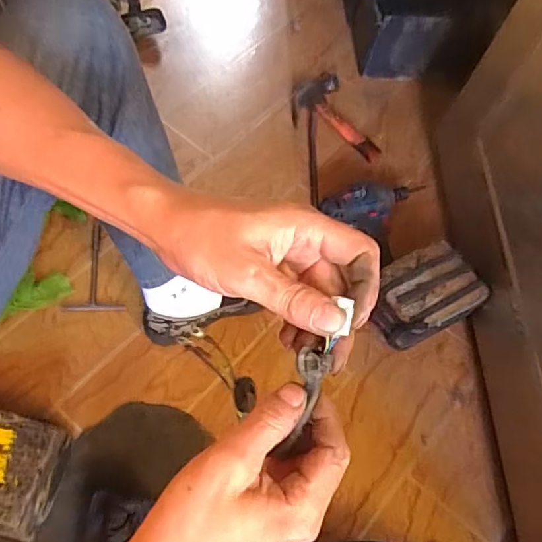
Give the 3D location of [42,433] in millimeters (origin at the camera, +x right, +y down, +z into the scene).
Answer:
(-280, 199, 592)

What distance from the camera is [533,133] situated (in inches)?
46.06

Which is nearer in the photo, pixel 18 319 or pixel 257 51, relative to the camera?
pixel 18 319

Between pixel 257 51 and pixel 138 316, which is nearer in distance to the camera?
pixel 138 316

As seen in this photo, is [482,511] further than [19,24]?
Yes

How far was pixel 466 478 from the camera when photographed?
790mm

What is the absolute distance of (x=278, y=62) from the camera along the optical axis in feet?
3.847

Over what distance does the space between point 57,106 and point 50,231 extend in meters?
0.562

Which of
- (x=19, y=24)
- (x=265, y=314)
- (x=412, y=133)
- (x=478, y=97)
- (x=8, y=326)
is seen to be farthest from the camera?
(x=412, y=133)

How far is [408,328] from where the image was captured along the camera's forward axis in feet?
2.674

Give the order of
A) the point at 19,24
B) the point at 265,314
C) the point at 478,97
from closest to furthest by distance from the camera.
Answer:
the point at 19,24
the point at 265,314
the point at 478,97

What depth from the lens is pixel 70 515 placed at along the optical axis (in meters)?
0.661

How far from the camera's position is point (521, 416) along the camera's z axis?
793 mm

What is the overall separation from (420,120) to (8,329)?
2.930 ft

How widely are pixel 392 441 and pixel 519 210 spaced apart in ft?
1.473

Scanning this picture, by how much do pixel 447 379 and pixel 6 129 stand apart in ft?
2.446

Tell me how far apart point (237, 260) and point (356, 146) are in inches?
33.66

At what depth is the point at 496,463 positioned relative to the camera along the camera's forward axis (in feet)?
2.656

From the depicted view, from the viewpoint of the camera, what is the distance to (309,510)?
0.897 feet

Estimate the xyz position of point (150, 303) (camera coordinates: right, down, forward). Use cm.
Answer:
(-17.4, 4.8, 73.6)

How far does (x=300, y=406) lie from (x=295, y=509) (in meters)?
0.056

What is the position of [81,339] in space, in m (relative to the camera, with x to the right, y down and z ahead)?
(-0.298, 0.109, 0.782)

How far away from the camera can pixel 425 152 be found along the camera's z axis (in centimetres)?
112.1
